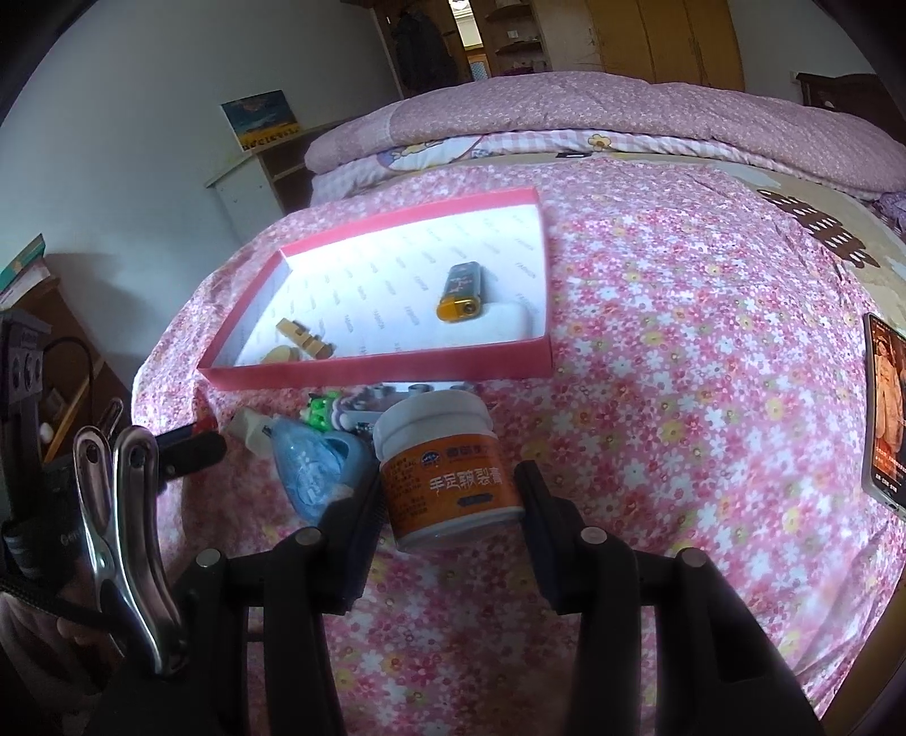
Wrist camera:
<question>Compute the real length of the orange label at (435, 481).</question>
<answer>Maybe 0.036 metres.</answer>
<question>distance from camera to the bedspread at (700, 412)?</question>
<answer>Depth: 0.143 metres.</answer>
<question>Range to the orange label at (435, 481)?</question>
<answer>I'd say 0.092 metres.</answer>
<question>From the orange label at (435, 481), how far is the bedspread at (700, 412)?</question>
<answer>About 0.139 metres, straight-line.</answer>
